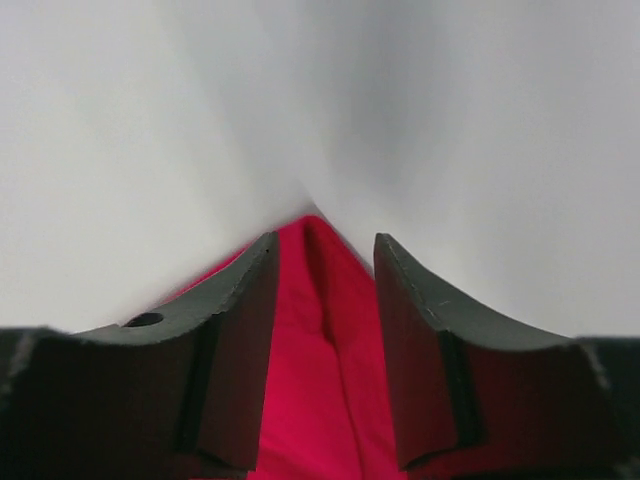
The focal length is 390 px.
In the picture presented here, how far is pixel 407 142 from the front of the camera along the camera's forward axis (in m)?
0.181

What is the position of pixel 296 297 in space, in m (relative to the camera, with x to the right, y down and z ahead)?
(-0.014, 0.028, 0.198)

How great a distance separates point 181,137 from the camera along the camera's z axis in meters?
0.217

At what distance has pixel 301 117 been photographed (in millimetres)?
195

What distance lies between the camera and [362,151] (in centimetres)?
18.8

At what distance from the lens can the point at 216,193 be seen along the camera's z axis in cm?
21.9

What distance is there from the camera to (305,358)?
20.9 centimetres

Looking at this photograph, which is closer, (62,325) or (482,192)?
(482,192)

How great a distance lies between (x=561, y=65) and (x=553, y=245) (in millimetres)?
75

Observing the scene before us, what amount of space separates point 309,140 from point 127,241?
0.139 m

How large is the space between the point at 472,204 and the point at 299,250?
0.275ft

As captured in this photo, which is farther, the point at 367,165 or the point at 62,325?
the point at 62,325

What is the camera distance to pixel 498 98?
0.545 ft

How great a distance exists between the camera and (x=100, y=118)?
0.231 meters

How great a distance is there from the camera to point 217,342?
6.7 centimetres

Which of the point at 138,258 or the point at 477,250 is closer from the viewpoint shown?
the point at 477,250

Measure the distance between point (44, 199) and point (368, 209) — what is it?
0.222m

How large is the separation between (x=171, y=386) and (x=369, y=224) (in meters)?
0.151

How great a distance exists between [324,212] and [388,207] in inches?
1.29

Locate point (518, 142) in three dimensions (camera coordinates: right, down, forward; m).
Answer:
(0.084, -0.043, 0.167)

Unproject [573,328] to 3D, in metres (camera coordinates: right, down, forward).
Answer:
(0.114, 0.039, 0.177)
